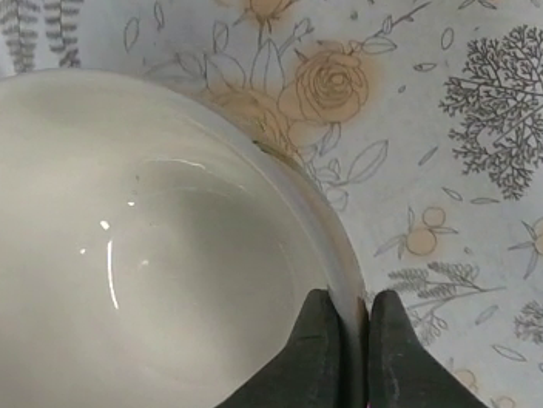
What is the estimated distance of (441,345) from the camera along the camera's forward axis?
258mm

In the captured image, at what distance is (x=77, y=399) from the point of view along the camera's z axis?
186 millimetres

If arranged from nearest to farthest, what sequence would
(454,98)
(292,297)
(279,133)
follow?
(292,297) < (454,98) < (279,133)

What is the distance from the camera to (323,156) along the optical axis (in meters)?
0.252

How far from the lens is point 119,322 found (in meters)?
0.188

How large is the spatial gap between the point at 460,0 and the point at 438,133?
47mm

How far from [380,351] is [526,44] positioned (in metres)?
0.160

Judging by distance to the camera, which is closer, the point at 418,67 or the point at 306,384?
the point at 306,384

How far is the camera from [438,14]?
0.228 meters

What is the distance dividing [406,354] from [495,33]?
6.26 inches

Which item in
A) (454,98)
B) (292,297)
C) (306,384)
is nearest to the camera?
(306,384)

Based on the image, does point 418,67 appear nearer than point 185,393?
No

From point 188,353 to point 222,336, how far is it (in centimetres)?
1.2

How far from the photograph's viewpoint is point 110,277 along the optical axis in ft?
0.606

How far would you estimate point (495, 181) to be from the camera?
0.237 m

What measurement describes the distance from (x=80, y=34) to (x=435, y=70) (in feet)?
0.441

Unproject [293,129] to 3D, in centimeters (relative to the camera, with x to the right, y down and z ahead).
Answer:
(0.9, -2.8, 25.2)

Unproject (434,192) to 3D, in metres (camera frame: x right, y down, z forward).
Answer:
(0.061, -0.004, 0.244)

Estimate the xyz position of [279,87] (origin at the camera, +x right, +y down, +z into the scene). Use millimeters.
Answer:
(4, -43, 250)

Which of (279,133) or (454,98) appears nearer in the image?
(454,98)

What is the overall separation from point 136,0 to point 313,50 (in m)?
0.069

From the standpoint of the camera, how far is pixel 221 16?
0.249 metres

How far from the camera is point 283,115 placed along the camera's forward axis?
0.252 metres
